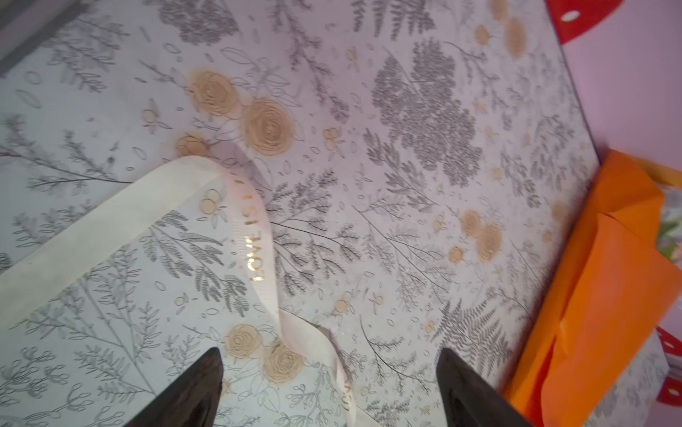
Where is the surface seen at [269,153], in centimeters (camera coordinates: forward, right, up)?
(18.7, -4.8, 5.1)

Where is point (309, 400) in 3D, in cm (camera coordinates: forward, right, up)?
(22.2, -2.0, -15.3)

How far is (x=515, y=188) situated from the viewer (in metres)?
0.300

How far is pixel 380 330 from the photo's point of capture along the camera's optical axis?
24.4 cm

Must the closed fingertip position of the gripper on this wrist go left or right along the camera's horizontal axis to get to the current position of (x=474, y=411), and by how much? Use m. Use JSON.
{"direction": "right", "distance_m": 0.043}

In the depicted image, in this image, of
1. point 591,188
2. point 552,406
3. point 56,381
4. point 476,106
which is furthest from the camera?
point 591,188

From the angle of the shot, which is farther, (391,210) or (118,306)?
(391,210)

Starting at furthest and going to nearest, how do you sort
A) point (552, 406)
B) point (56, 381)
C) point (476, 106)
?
point (552, 406)
point (476, 106)
point (56, 381)

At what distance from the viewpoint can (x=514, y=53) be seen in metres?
0.275

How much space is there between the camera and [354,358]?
0.772ft

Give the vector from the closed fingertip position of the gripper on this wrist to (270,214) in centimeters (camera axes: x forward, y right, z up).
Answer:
(9.8, -4.8, 5.8)

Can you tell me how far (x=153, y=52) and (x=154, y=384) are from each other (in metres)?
0.214

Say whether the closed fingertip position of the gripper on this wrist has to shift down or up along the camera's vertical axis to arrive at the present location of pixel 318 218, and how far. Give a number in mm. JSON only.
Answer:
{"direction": "up", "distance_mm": 55}

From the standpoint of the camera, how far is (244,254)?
18.7 centimetres

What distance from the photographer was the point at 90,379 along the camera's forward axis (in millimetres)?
159

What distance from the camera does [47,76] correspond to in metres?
0.138

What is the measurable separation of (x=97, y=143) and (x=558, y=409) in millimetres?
547

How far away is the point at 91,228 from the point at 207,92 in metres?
0.112

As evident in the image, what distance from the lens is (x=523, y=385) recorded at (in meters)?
0.301

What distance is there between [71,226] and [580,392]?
1.913 feet

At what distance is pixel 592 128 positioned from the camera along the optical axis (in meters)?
0.364

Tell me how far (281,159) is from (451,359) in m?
0.164

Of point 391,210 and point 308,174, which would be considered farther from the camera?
point 391,210

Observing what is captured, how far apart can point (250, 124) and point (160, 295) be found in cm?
13.2

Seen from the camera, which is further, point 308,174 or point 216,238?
point 308,174

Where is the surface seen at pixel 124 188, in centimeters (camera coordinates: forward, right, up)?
(15.6, -13.5, 2.2)

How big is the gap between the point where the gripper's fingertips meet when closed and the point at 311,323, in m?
0.126
